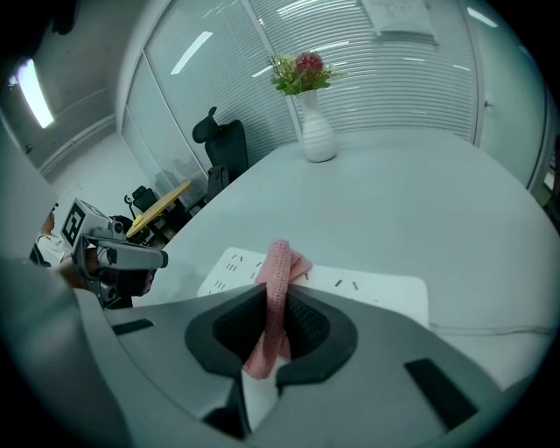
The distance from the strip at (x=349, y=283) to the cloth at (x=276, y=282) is 62 mm.
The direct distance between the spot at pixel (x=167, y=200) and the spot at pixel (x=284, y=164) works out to 1344 mm.
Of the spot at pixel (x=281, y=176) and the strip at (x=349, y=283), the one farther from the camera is the spot at pixel (x=281, y=176).
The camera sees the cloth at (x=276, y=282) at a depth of 88 mm.
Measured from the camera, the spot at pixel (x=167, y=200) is 1135 mm away.
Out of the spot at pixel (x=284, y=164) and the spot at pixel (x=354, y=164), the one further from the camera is the spot at pixel (x=284, y=164).
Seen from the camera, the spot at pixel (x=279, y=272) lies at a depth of 90 mm.
